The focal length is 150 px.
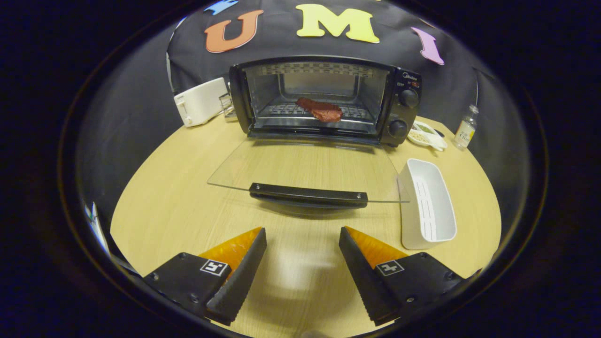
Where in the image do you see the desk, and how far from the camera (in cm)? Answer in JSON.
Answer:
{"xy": [188, 188], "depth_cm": 21.5}

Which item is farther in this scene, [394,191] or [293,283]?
[394,191]

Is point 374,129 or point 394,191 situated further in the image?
point 374,129

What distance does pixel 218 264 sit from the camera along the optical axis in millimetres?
63

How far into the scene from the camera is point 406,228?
14.6 cm

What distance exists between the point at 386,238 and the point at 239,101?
0.351 meters

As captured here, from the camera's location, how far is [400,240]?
0.147 meters

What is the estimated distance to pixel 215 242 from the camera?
0.482 feet

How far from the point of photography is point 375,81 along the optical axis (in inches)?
9.01

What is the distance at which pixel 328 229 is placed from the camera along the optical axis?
169mm

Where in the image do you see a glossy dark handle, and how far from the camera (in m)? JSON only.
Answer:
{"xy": [307, 195], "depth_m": 0.157}

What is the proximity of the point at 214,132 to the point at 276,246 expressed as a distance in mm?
407

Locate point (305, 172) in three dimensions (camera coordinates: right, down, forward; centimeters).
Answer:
(0.2, 0.1, 24.7)

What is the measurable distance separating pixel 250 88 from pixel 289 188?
0.773 feet

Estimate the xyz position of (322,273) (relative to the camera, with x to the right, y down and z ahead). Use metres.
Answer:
(0.019, 0.125, 0.125)

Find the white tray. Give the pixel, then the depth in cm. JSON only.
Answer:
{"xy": [428, 203], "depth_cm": 18.3}

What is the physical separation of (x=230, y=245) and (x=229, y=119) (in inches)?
17.12

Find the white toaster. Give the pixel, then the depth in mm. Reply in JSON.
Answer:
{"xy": [199, 101], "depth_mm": 352}

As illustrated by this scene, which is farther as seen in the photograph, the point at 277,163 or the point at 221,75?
the point at 221,75

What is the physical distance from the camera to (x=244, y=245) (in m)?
0.105

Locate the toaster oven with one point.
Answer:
[324,101]

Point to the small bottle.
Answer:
(465,127)

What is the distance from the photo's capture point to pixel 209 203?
193mm
